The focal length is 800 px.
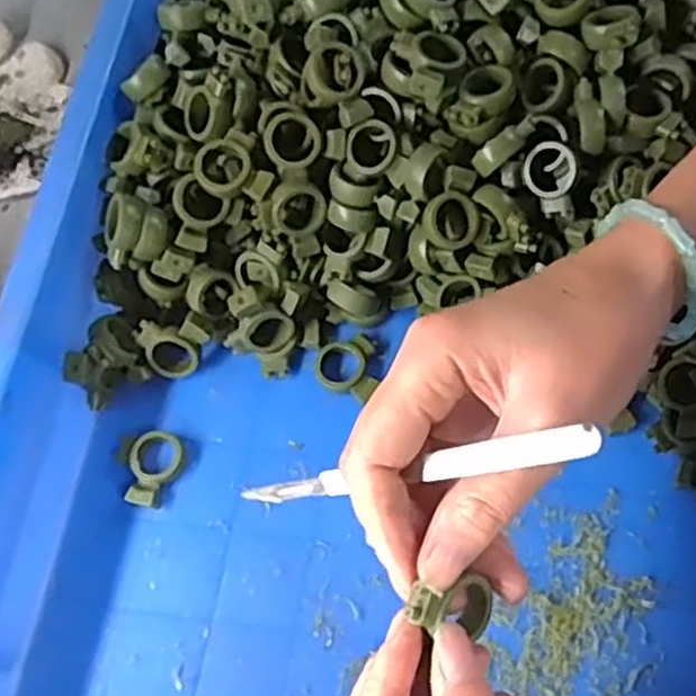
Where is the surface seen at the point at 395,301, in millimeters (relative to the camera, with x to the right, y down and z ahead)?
(27, -24, 424)

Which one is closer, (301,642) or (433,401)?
(433,401)

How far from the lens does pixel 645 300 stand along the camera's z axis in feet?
0.836

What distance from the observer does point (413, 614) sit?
0.816 ft

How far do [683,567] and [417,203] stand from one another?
0.214m

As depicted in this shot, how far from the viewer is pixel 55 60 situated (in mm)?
534

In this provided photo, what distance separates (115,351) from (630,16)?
29.4cm

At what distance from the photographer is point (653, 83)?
37.8 centimetres

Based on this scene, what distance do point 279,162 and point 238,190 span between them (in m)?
0.024

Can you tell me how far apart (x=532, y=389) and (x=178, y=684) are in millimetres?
240

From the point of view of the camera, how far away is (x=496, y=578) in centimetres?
26.1

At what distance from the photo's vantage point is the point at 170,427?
0.424 m

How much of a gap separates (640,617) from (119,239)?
0.305 meters

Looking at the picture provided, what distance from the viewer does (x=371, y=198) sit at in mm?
392

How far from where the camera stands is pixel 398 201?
1.263 ft

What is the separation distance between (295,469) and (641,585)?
0.583 ft

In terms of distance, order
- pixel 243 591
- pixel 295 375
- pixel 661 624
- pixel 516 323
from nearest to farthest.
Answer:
1. pixel 516 323
2. pixel 661 624
3. pixel 243 591
4. pixel 295 375

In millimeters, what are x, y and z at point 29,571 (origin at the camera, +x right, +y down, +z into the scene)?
(-146, 105, 392)

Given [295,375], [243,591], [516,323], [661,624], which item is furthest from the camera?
[295,375]

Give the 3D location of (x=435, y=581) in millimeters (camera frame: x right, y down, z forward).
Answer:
(28, 73, 245)

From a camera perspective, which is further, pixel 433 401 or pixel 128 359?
pixel 128 359

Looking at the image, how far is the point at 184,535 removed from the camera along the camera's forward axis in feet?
1.325
